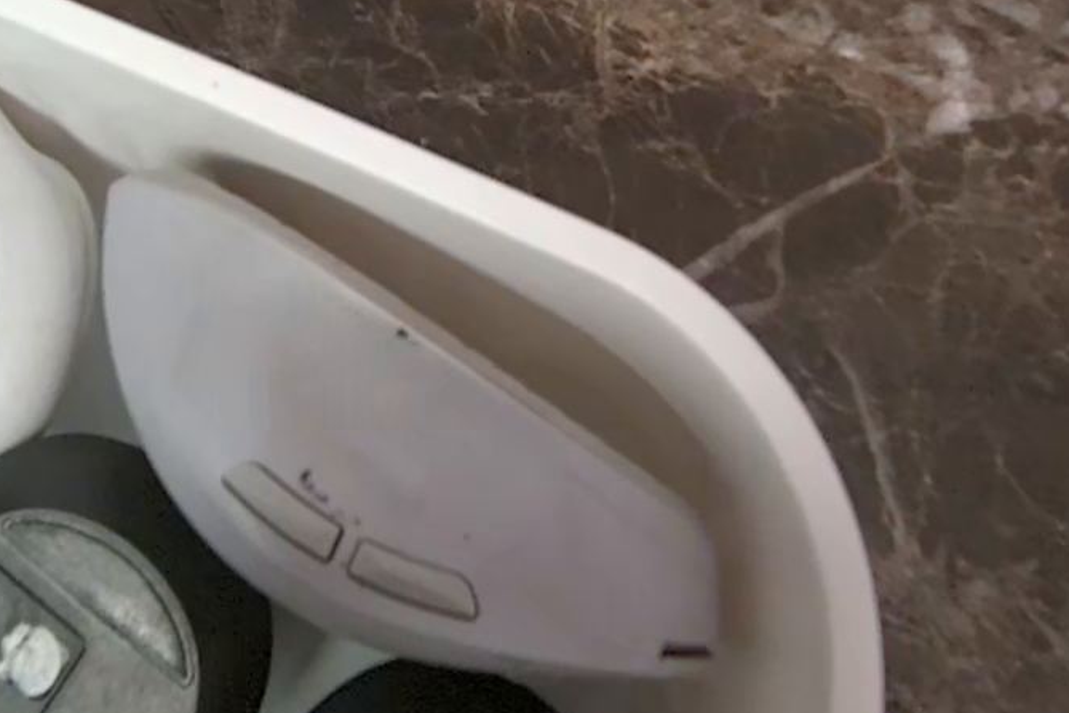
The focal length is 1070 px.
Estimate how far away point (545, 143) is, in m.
0.211
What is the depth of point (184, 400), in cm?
14.4
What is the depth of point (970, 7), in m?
0.211
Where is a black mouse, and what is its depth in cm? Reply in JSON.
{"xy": [47, 669], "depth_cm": 16.1}
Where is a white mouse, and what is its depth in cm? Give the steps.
Pixel: (419, 509)
Edge pixels: (106, 290), (664, 675)
Span in pixels = √((664 − 106)² + (675 − 290)²) = 678 px
Physical span ≈ 8.8 cm
Distance from the camera = focal length × physical span ÷ span in pixels = 1070 × 8.8 ÷ 678 = 13.9 cm
